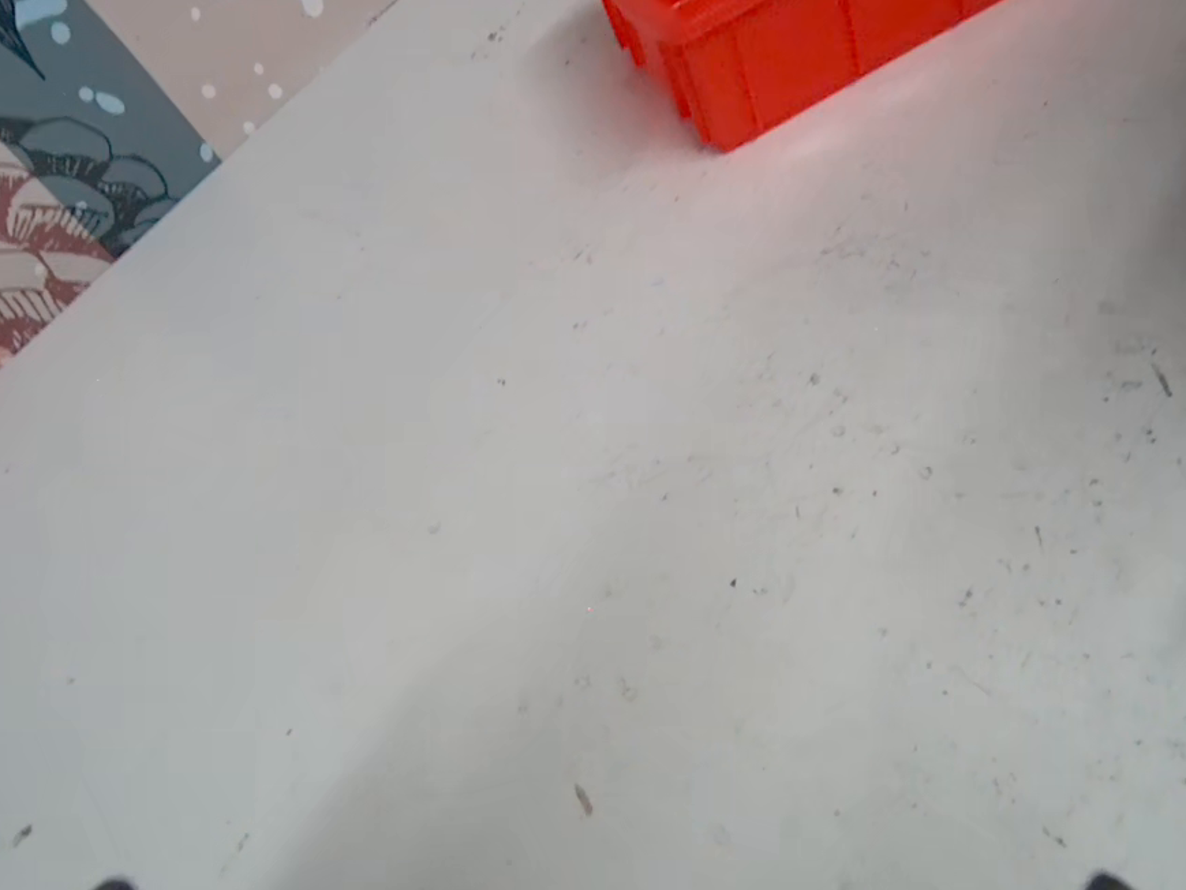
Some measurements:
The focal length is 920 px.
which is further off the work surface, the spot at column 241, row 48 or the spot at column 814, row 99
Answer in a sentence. Of the spot at column 241, row 48 and the spot at column 814, row 99, the spot at column 241, row 48 is higher.
